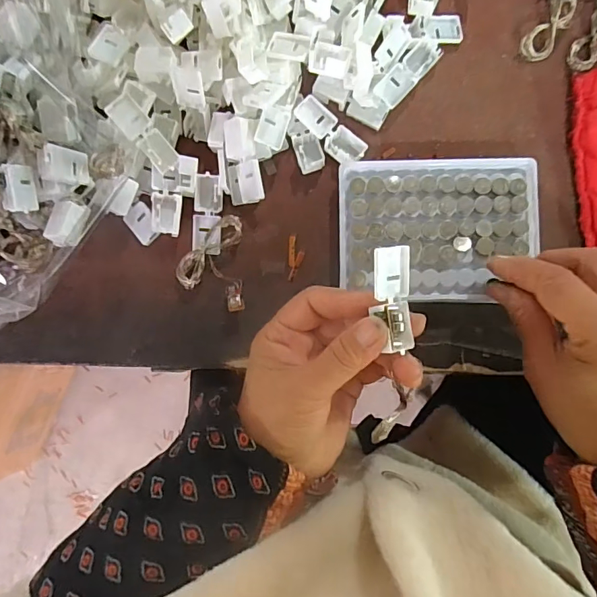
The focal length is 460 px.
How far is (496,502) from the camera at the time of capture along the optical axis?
38.3 cm

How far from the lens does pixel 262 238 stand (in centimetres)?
32.9

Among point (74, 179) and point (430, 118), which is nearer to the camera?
point (74, 179)

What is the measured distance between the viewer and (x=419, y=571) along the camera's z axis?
0.599 feet

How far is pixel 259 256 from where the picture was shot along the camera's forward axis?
0.328m

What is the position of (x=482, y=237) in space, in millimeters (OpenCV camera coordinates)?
(121, -40, 303)

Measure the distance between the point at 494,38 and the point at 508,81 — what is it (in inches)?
1.30

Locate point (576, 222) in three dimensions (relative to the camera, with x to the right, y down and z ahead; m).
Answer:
(0.192, -0.053, 0.317)

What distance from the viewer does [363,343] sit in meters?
0.233

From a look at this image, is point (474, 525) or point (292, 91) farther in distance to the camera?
point (292, 91)

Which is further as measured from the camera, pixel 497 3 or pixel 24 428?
pixel 24 428

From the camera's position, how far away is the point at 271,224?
1.080 feet

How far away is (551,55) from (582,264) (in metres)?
0.177

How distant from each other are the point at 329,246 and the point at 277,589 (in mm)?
209

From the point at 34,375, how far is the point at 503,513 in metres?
0.843

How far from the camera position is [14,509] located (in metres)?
1.095

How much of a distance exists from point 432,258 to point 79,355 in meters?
0.257

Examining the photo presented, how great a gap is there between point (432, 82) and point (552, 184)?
0.112 metres

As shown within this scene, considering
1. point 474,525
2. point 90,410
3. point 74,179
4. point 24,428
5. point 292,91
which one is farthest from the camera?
point 90,410

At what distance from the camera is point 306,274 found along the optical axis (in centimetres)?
32.7

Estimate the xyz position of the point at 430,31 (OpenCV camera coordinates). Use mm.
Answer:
(94, -190, 327)

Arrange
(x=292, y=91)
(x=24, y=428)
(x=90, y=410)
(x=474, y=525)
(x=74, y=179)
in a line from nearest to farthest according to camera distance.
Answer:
(x=474, y=525) < (x=74, y=179) < (x=292, y=91) < (x=24, y=428) < (x=90, y=410)

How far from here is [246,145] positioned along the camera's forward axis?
1.017 feet
